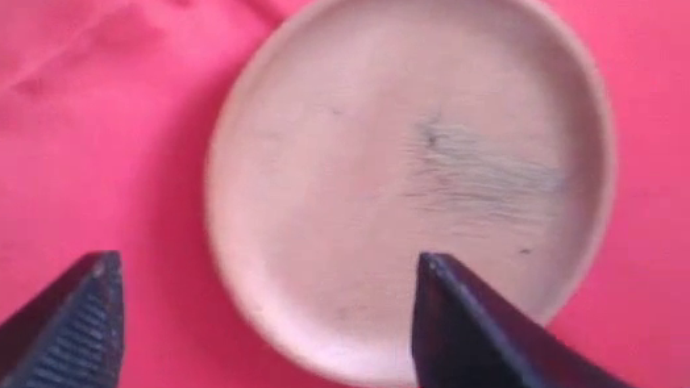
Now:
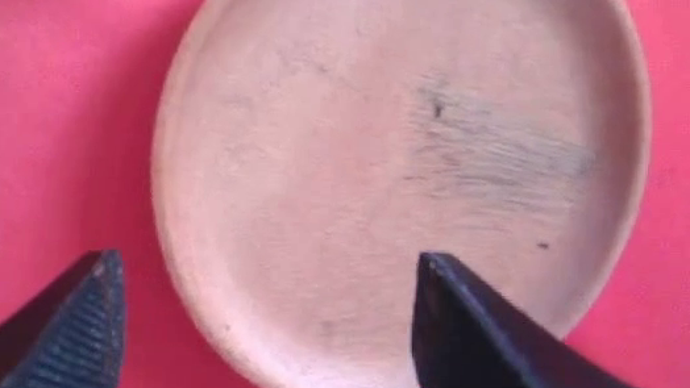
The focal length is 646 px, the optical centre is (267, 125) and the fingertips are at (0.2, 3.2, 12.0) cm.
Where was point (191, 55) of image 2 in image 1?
[235, 103]
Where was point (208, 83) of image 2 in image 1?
[248, 123]
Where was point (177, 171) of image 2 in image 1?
[222, 188]
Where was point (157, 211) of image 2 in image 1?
[206, 218]
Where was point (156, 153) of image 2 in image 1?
[207, 174]
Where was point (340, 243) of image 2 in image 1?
[353, 245]
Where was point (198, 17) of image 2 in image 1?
[242, 75]
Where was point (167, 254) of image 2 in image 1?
[213, 251]
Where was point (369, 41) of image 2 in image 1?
[375, 90]
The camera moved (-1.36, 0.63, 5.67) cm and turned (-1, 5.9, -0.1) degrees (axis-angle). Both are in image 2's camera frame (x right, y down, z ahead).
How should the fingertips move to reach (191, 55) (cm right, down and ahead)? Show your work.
In image 1: (235, 103)
Lens distortion: small
With the camera's turn undone = (235, 103) rotated by (1, -5.9, 0.1) degrees = (168, 91)
Parallax in y = 91 - 55 = 36 px
Pixels from centre = 91 - 125 = -34 px
Depth = (focal length × move down - pixels from centre × move ahead) / parallax = (646 × 0.63 - (-34) × 5.67) / 36 = (406.98 - (-192.78)) / 36 = 599.76 / 36 = 16.7 cm
Right of the camera = (x - centre x) × depth / focal length = (191 - 267) × 16.7 / 646 = -2.0 cm
Down from the camera = (y - centre y) × depth / focal length = (55 - 125) × 16.7 / 646 = -1.8 cm
From the fingertips = (right, down, depth) - fingertips = (-2.0, -1.8, 16.7) - (0.2, 3.2, 12.0) = (-2.2, -5.0, 4.7) cm
Would the fingertips close on that exact spot? no
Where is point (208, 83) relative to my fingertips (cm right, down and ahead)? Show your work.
In image 1: (248, 123)
Lens distortion: small
With the camera's turn undone = (248, 123) rotated by (1, -5.9, 0.1) degrees = (181, 112)
Parallax in y = 112 - 83 = 29 px
Pixels from centre = 112 - 125 = -13 px
Depth = (focal length × move down - pixels from centre × move ahead) / parallax = (646 × 0.63 - (-13) × 5.67) / 29 = (406.98 - (-73.71)) / 29 = 480.69 / 29 = 16.6 cm
Right of the camera = (x - centre x) × depth / focal length = (208 - 267) × 16.6 / 646 = -1.5 cm
Down from the camera = (y - centre y) × depth / focal length = (83 - 125) × 16.6 / 646 = -1.1 cm
From the fingertips = (right, down, depth) - fingertips = (-1.5, -1.1, 16.6) - (0.2, 3.2, 12.0) = (-1.7, -4.3, 4.6) cm
Would the fingertips close on that exact spot? no
